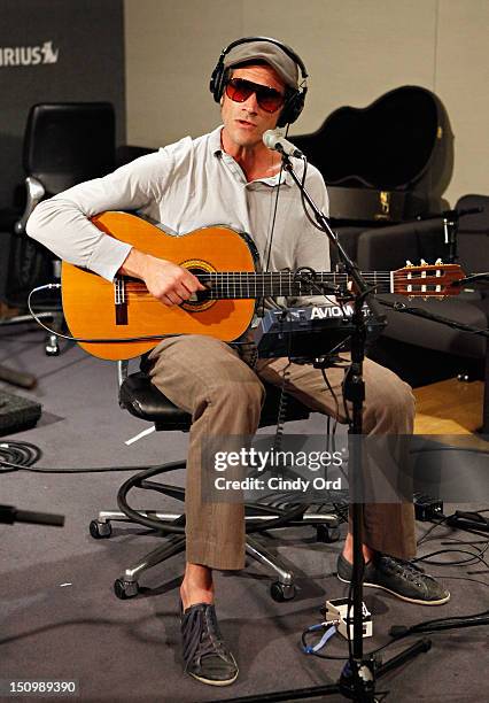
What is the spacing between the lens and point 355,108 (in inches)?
215

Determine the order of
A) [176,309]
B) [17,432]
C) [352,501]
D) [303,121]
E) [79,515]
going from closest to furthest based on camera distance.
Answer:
1. [352,501]
2. [176,309]
3. [79,515]
4. [17,432]
5. [303,121]

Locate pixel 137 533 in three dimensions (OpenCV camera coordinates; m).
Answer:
(-0.33, 0.55, 3.03)

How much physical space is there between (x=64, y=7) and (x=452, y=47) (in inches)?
109

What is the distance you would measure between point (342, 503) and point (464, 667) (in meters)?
0.92

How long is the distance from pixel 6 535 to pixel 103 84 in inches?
174

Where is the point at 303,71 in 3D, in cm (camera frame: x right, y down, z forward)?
(15, -71, 253)

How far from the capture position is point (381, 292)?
2527 mm

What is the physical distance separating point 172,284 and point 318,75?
349 cm

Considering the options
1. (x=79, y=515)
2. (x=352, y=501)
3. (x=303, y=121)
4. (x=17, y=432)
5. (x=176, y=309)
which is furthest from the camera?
(x=303, y=121)

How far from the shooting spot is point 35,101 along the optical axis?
662cm

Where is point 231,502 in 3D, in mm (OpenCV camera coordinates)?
(-31, 354, 2342)

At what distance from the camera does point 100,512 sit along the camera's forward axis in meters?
2.99

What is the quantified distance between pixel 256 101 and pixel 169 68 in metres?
4.04

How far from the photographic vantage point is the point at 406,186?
5121 millimetres

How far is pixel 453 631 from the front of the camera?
97.3 inches

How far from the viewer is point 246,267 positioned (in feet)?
8.79

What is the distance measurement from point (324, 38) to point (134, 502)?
3382mm

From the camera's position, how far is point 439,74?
5188 mm

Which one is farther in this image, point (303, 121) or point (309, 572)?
point (303, 121)

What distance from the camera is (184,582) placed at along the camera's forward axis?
2418 millimetres

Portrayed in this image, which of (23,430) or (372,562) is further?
(23,430)

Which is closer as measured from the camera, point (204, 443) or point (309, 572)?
point (204, 443)
